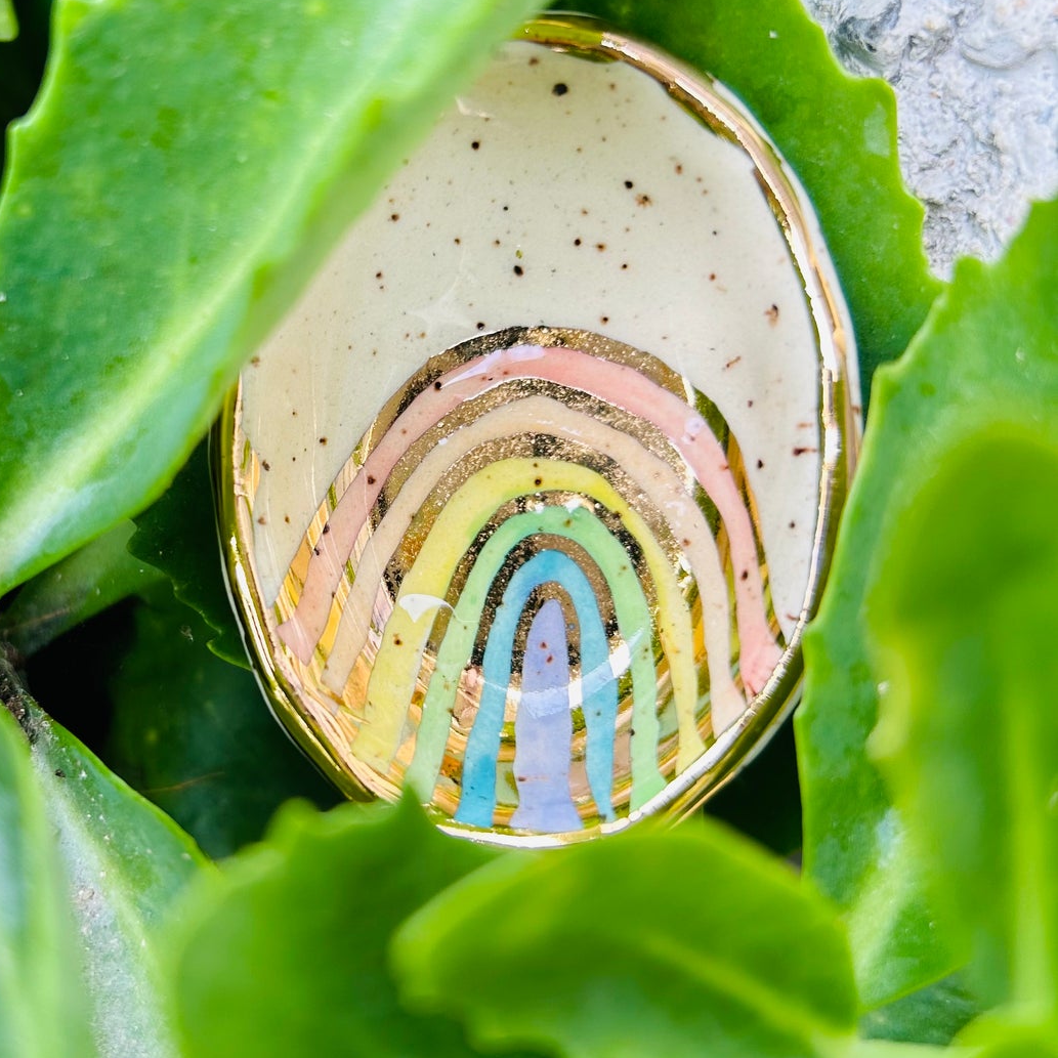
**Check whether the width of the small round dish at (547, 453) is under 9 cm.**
yes

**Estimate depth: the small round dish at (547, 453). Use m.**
0.226 m from the camera.

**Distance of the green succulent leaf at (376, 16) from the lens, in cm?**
Depth: 18.0 cm.

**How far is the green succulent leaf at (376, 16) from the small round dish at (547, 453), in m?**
Approximately 0.058 m.

